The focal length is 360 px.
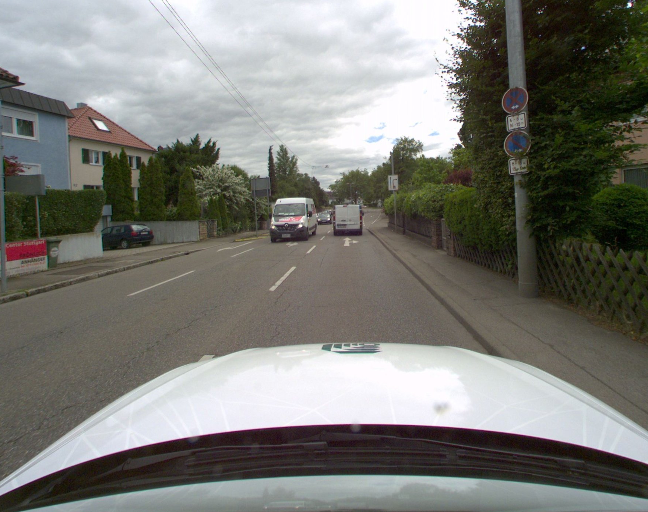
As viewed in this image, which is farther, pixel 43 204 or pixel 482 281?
pixel 43 204

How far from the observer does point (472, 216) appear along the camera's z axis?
738cm

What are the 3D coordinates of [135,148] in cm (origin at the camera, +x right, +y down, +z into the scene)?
(-1752, -1005, 3370)

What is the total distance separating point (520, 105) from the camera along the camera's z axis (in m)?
4.95

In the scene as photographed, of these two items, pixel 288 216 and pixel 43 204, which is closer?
pixel 43 204

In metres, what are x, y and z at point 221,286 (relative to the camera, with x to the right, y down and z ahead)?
(-2.08, 0.57, 7.68)

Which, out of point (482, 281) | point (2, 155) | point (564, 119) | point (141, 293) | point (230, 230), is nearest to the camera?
point (564, 119)

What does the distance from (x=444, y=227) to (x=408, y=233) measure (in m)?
6.47

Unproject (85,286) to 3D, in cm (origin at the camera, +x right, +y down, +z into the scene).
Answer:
(-559, 65, 902)

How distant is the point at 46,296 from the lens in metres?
8.15

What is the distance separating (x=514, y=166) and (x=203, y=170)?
90.1 feet

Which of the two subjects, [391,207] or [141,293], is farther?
[391,207]

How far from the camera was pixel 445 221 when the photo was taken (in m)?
9.80

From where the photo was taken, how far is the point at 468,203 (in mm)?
7527

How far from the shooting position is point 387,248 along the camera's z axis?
1383cm

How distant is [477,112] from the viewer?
624cm

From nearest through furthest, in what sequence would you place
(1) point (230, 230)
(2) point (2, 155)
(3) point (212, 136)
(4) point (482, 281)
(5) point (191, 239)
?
(4) point (482, 281), (2) point (2, 155), (5) point (191, 239), (1) point (230, 230), (3) point (212, 136)

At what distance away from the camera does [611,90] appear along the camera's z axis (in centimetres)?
443

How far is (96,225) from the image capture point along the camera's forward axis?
1433 cm

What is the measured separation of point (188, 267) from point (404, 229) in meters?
12.4

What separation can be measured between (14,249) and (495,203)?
39.5ft

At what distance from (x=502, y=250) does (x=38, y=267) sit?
40.6ft

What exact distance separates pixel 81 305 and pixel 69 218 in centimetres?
806
